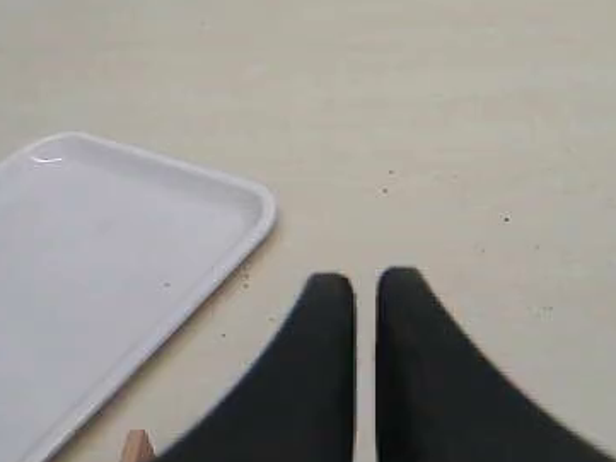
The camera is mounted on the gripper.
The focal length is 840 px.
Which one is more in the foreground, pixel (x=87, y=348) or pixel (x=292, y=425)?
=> pixel (x=292, y=425)
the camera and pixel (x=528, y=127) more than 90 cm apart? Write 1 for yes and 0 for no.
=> 0
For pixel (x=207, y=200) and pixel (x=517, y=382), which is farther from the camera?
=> pixel (x=207, y=200)
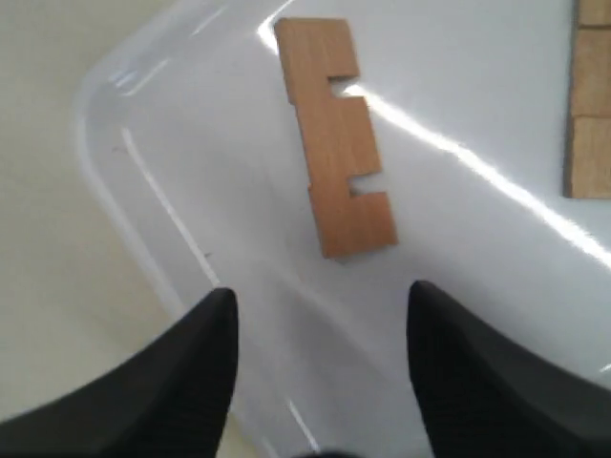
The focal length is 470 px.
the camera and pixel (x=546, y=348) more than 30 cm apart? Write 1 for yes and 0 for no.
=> 0
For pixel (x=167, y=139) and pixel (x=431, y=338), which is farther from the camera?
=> pixel (x=167, y=139)
